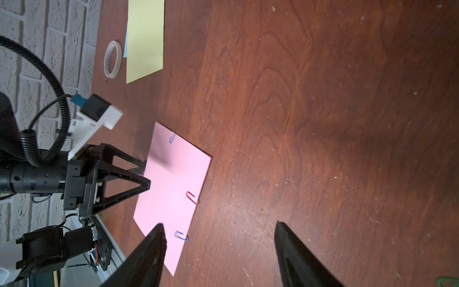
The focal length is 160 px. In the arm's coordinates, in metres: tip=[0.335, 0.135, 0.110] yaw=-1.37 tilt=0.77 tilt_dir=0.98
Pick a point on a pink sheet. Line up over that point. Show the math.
Pink sheet: at (177, 163)
Going straight down, the gripper lands at: (273, 194)
Offset right in the image ≈ -0.161 m
Offset up in the image ≈ 0.023 m
Image right, in the arm's axes = (cos(yaw), sin(yaw)) = (cos(-1.37), sin(-1.37)) = (0.199, -0.980)
Image up, in the arm's axes = (-sin(yaw), cos(yaw)) = (0.980, 0.199)
Move = offset right * image right + offset up * image up = -0.161 * (0.199, -0.980) + 0.023 * (0.980, 0.199) = (-0.009, 0.162) m
Target = tip + move = (0.335, 0.135) + (-0.009, 0.162) = (0.326, 0.297) m
Distance to move = sqrt((-0.009)^2 + 0.162^2) = 0.162 m
Lined up to begin with (within 0.02 m)? 0.162 >= 0.02, so no
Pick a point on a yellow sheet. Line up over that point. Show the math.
Yellow sheet: at (145, 13)
Going straight down, the gripper lands at: (273, 194)
Offset right in the image ≈ -0.266 m
Offset up in the image ≈ 0.316 m
Image right, in the arm's axes = (cos(yaw), sin(yaw)) = (cos(-1.37), sin(-1.37)) = (0.199, -0.980)
Image up, in the arm's axes = (-sin(yaw), cos(yaw)) = (0.980, 0.199)
Move = offset right * image right + offset up * image up = -0.266 * (0.199, -0.980) + 0.316 * (0.980, 0.199) = (0.257, 0.324) m
Target = tip + move = (0.335, 0.135) + (0.257, 0.324) = (0.592, 0.459) m
Distance to move = sqrt(0.257^2 + 0.324^2) = 0.414 m
Lined up to begin with (within 0.02 m)? 0.414 >= 0.02, so no
